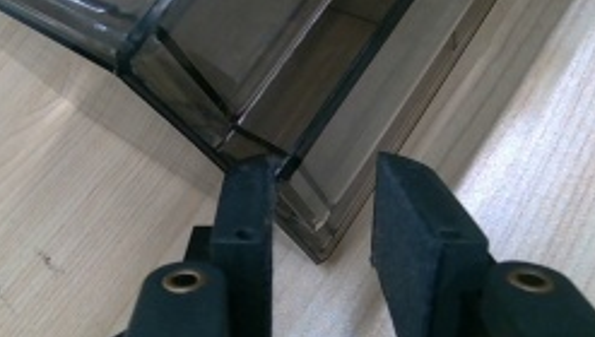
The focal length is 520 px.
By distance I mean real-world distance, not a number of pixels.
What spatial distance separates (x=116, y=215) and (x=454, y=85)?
0.126 metres

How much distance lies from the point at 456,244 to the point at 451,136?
96mm

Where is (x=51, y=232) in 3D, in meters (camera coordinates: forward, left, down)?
(0.194, 0.094, 0.024)

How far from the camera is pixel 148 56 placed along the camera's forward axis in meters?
0.072

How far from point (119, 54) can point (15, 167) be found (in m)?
0.173

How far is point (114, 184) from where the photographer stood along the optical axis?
19.5 cm

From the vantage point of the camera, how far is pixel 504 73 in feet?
0.552

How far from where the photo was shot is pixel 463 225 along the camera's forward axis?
7.9cm

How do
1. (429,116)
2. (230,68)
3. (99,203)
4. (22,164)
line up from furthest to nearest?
(22,164), (99,203), (429,116), (230,68)

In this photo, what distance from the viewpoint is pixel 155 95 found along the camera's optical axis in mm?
77

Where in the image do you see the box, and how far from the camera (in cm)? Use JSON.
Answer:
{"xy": [242, 34], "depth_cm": 8.6}

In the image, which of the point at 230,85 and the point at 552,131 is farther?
the point at 552,131

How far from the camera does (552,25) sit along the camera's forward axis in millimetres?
170

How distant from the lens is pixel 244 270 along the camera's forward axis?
0.073 m

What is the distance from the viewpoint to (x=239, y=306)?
74mm

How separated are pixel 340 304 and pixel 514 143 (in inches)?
2.75

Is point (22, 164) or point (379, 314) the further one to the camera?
point (22, 164)

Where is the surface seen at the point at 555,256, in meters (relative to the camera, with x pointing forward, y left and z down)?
(0.142, -0.068, 0.023)
